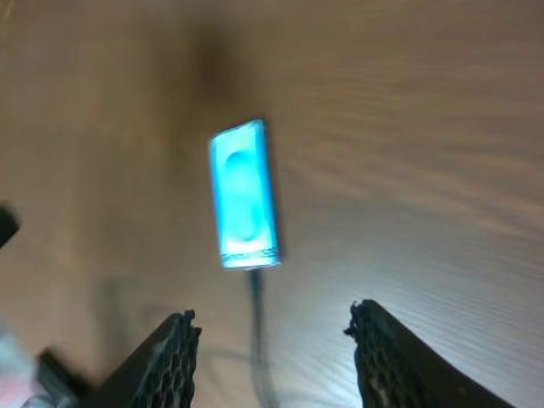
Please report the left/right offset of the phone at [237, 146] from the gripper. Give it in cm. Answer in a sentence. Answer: Compared with the fingertips, the phone sits off to the side by 2.6 centimetres to the left.
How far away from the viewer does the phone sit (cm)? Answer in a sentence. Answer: In this image, the depth of the phone is roughly 38.3 centimetres.
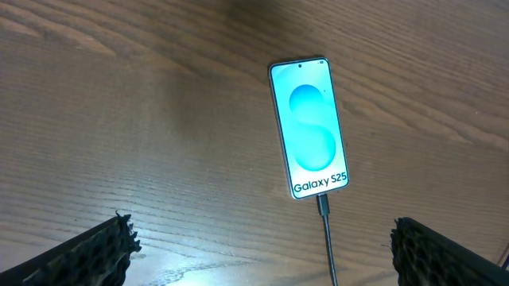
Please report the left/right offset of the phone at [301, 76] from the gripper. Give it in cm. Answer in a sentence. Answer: Compared with the fingertips, the phone sits off to the side by 4.7 centimetres to the right.
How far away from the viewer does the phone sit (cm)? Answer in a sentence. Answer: In this image, the depth of the phone is roughly 27.4 centimetres.
